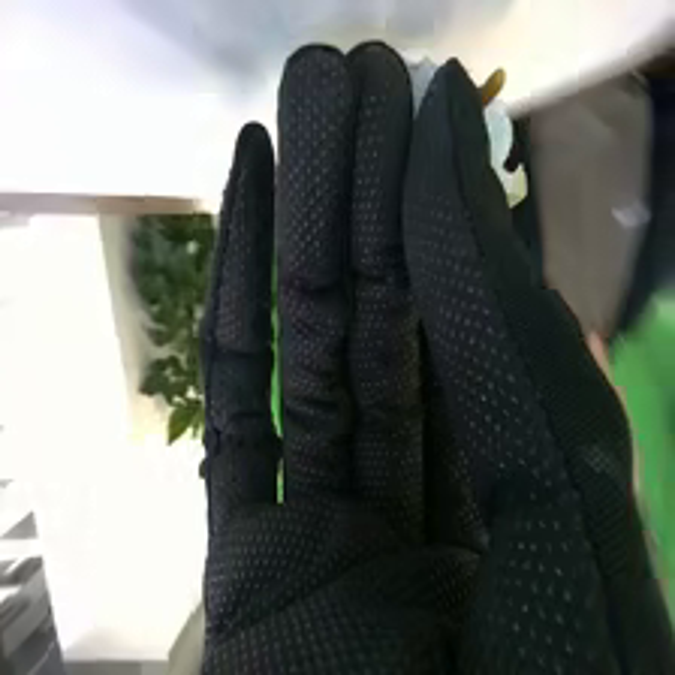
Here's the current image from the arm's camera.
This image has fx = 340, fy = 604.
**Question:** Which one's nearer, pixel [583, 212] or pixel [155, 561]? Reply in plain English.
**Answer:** Looks like pixel [583, 212].

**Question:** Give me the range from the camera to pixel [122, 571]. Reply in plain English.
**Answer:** 2.99m.

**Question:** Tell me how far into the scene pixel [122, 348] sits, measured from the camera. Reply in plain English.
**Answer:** 2.67m from the camera.

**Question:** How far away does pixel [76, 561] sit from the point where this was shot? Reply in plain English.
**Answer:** About 3.00m.

